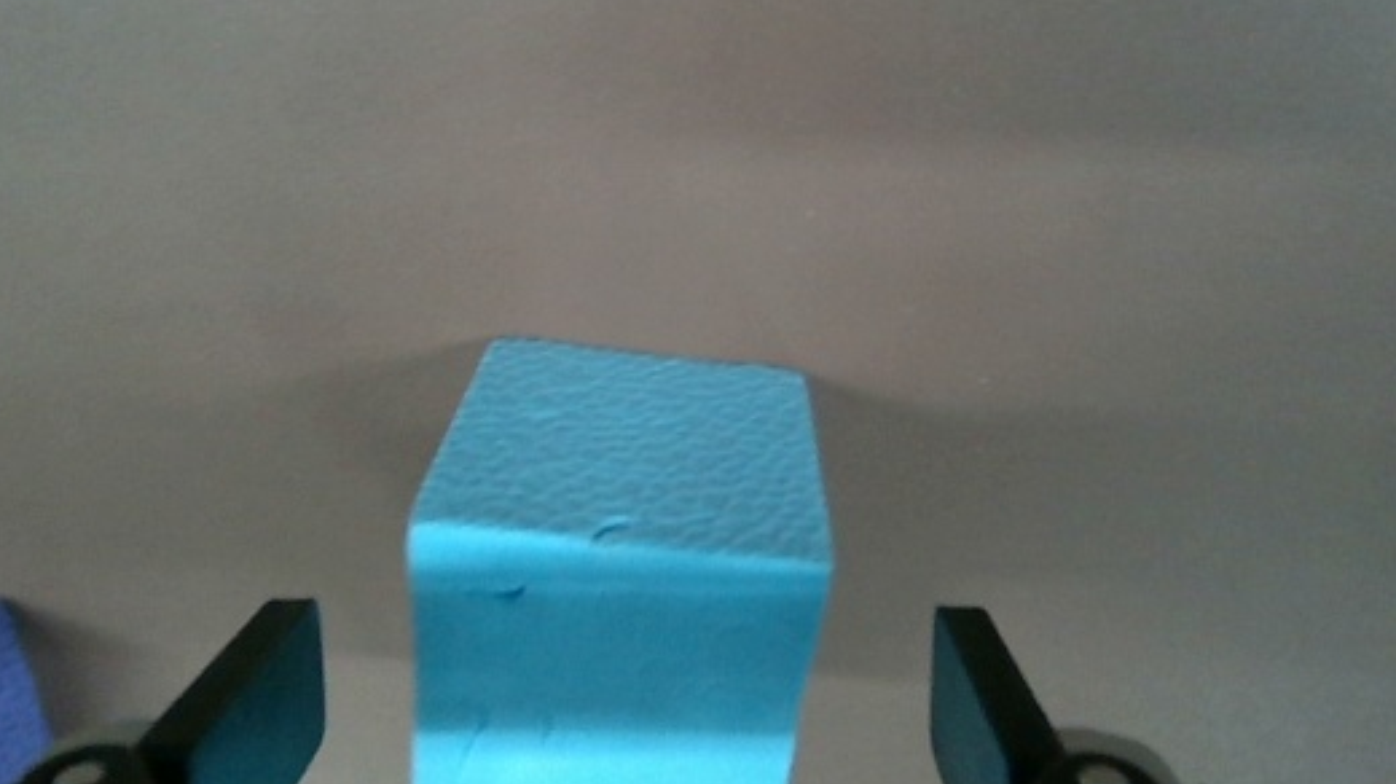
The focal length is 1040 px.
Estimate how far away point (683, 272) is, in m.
0.19
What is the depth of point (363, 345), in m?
0.20
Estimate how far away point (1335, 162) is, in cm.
17.7
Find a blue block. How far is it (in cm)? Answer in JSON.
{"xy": [618, 543], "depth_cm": 14.3}
